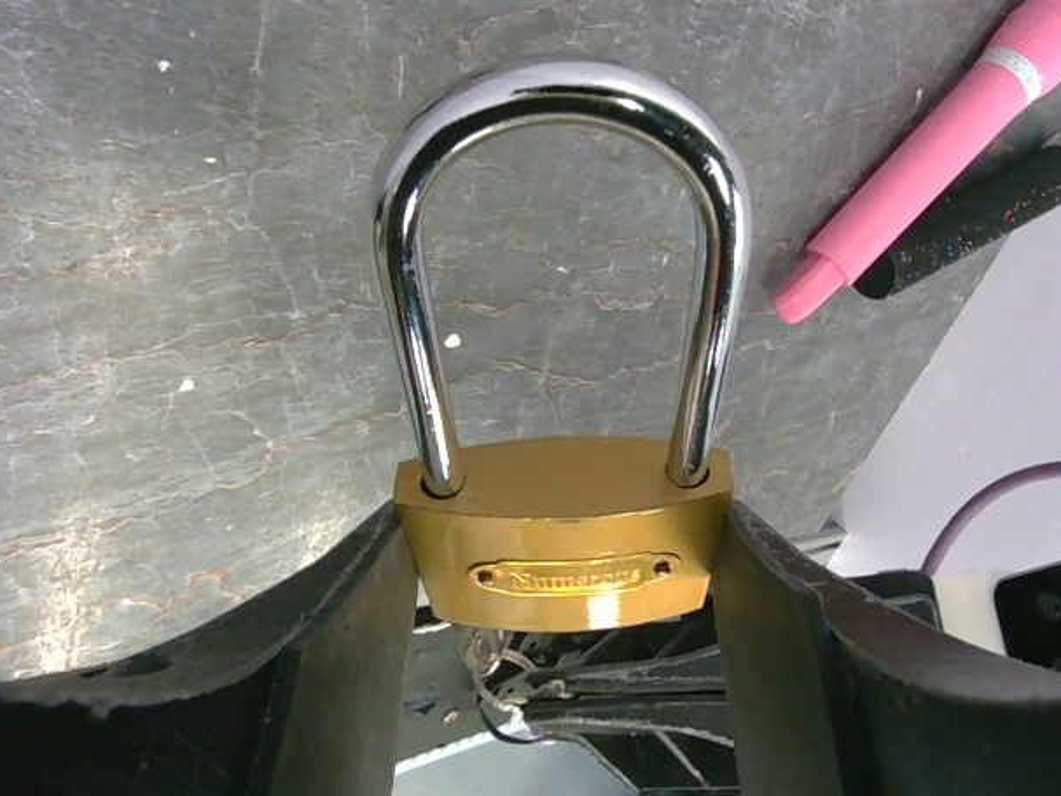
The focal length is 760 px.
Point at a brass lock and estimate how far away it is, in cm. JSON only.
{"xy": [563, 543], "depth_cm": 12.8}
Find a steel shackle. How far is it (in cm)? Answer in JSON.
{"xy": [600, 95], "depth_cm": 8.9}
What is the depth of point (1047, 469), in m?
0.60
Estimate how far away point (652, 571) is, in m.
0.14
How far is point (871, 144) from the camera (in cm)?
39.8
